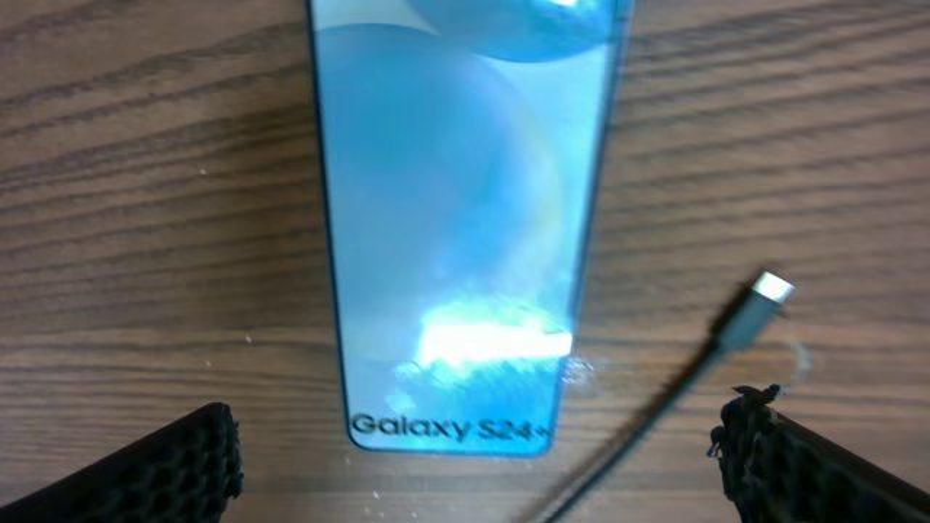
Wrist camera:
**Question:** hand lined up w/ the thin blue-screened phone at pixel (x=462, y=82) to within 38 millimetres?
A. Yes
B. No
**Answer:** B. No

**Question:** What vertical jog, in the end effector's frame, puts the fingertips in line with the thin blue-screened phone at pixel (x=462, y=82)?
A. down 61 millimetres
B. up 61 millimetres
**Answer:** B. up 61 millimetres

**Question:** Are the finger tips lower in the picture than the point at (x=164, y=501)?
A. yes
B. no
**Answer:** B. no

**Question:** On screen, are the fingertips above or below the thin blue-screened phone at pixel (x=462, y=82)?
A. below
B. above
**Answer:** A. below

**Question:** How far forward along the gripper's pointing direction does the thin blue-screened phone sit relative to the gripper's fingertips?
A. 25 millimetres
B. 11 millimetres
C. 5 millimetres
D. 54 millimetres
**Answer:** D. 54 millimetres

